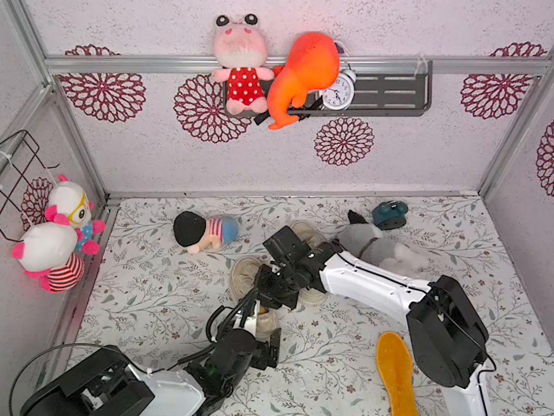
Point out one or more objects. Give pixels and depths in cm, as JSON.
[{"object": "black-haired small doll", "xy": [195, 233], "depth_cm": 105.5}, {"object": "white alarm clock", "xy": [337, 98], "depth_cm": 91.9}, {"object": "white plush with glasses", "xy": [67, 203], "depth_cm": 95.4}, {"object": "pink frog plush", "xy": [241, 49], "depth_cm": 83.8}, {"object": "orange plush fish", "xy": [312, 63], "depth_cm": 84.4}, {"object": "white pink striped plush", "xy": [47, 253], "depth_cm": 86.5}]
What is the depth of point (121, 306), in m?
0.999
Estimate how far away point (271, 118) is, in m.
0.901
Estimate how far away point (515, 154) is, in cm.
113.0
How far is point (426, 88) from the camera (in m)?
0.942
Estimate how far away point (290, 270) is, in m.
0.778
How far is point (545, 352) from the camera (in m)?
0.922
